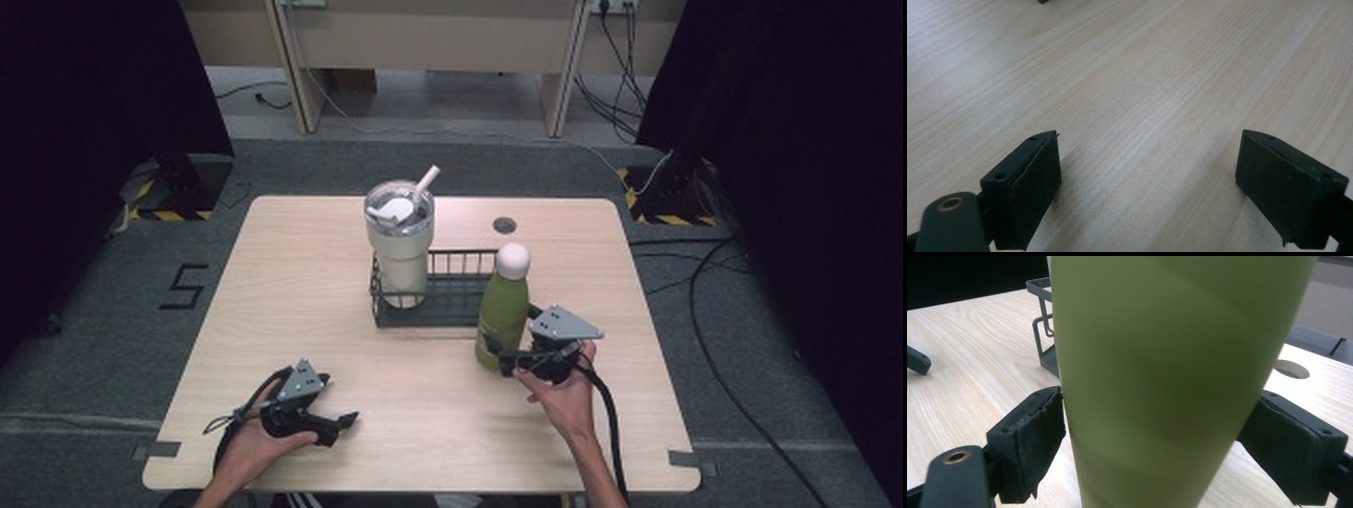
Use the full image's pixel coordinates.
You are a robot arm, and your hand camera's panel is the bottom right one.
**Question:** What is the distance between the camera and the surface at column 993, row 419 (millimeters)?
**Answer:** Maybe 223 mm.

**Question:** With the surface at column 1013, row 303 as zero, what's the depth of the surface at column 1334, row 344 (millimeters)?
**Answer:** Roughly 1412 mm.

**Question:** camera to the surface at column 1032, row 304 distance pls
In millimeters, please.
**Answer:** Looks like 461 mm.

**Question:** How far does the camera sit from the surface at column 1331, row 298 (millimeters)?
**Answer:** Around 1211 mm.

**Question:** Distance, the surface at column 993, row 419 to the surface at column 1331, row 298 (millimeters)?
**Answer:** approx 1634 mm

**Question:** Depth of the surface at column 1308, row 474 from the viewer (millimeters)?
**Answer:** It's 65 mm away.

**Question:** Tell me the distance from the viewpoint to the surface at column 994, row 462. In millimeters, please.
**Answer:** The surface at column 994, row 462 sits about 63 mm away.

**Question:** How far would I have to move to get from the surface at column 1308, row 474 to the surface at column 1032, row 304 in a straight line (millimeters)?
**Answer:** ~501 mm

